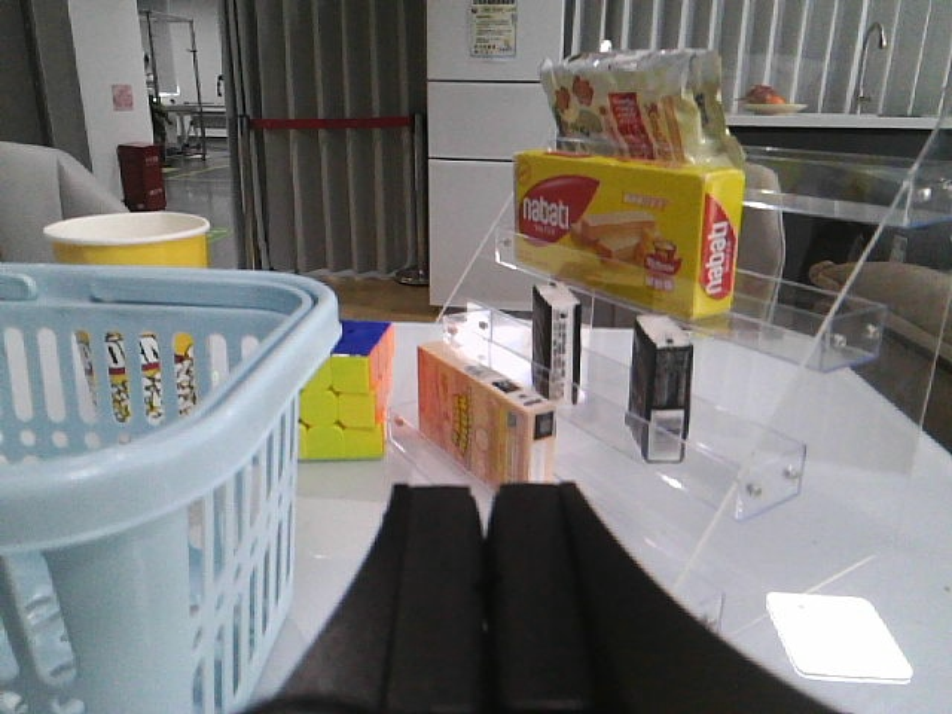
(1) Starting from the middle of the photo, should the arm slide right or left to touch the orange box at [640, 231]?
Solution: Right.
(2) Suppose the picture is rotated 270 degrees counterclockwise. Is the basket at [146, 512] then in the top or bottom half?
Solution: Top.
